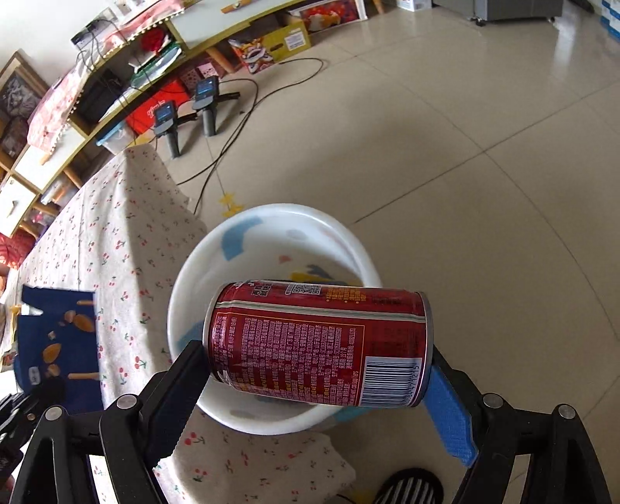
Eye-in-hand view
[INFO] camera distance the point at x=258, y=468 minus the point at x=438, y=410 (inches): 4.9
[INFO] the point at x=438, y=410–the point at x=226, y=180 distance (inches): 28.0
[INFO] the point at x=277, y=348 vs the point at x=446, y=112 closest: point at x=277, y=348
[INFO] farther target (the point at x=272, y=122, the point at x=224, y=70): point at x=224, y=70
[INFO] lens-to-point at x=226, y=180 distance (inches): 26.7
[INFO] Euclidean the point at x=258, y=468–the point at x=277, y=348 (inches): 8.3
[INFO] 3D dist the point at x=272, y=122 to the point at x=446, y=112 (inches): 20.4
